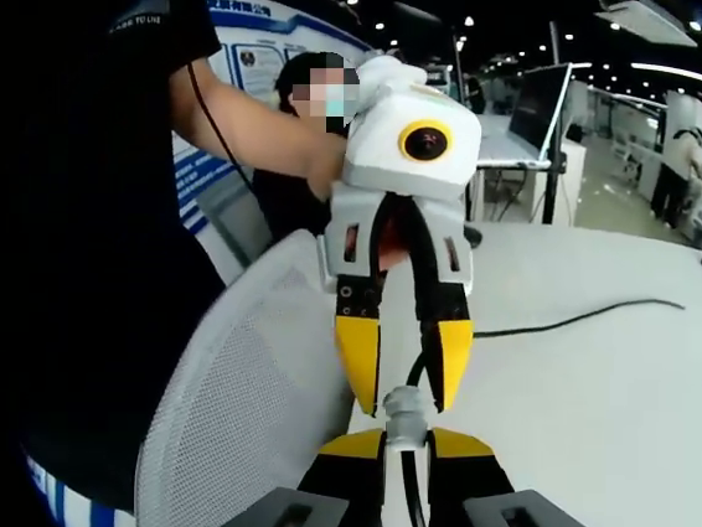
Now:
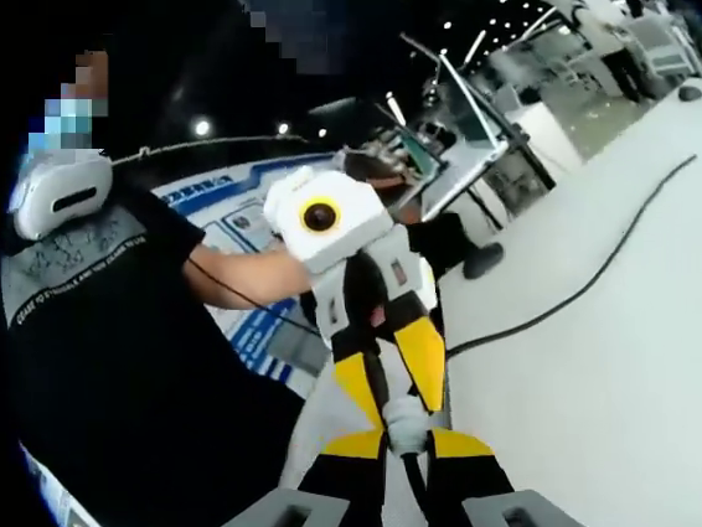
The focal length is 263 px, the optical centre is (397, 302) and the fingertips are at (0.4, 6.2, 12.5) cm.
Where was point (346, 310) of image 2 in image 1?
[369, 254]
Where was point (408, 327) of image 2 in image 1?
[452, 324]
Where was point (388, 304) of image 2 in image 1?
[435, 283]
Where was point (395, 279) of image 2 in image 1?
[447, 259]
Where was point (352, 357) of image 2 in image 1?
[366, 321]
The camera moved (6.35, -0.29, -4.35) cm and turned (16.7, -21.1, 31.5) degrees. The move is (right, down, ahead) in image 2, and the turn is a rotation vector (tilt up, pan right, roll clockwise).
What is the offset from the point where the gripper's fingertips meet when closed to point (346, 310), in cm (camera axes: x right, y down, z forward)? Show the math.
Same point in image 1: (369, 254)
Lens distortion: small
With the camera's turn undone = (369, 254) rotated by (-16.7, 21.1, -31.5) degrees = (463, 323)
Parallax in x = 463 − 346 = 117 px
Pixels from centre = 463 − 397 = 66 px
Depth = (focal length × move right − pixels from centre × move ahead) / parallax = (263 × 6.35 − 66 × (-4.35)) / 117 = (1670.05 − (-287.1)) / 117 = 1957.15 / 117 = 16.7 cm
Right of the camera = (x − centre x) × depth / focal length = (346 − 397) × 16.7 / 263 = -3.2 cm
Down from the camera = (y − centre y) × depth / focal length = (310 − 302) × 16.7 / 263 = 0.5 cm
Offset = (right, down, depth) − fingertips = (-3.2, 0.5, 16.7) − (0.4, 6.2, 12.5) = (-3.6, -5.7, 4.2) cm
Between the fingers? no
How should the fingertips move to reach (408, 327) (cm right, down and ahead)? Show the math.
Same point in image 1: (452, 324)
Lens distortion: small
With the camera's turn undone = (452, 324) rotated by (-16.7, 21.1, -31.5) degrees = (597, 342)
Parallax in x = 597 − 408 = 189 px
Pixels from centre = 597 − 397 = 200 px
Depth = (focal length × move right − pixels from centre × move ahead) / parallax = (263 × 6.35 − 200 × (-4.35)) / 189 = (1670.05 − (-870)) / 189 = 2540.05 / 189 = 13.4 cm
Right of the camera = (x − centre x) × depth / focal length = (408 − 397) × 13.4 / 263 = 0.6 cm
Down from the camera = (y − centre y) × depth / focal length = (327 − 302) × 13.4 / 263 = 1.3 cm
Offset = (right, down, depth) − fingertips = (0.6, 1.3, 13.4) − (0.4, 6.2, 12.5) = (0.2, -4.9, 0.9) cm
Between the fingers? no
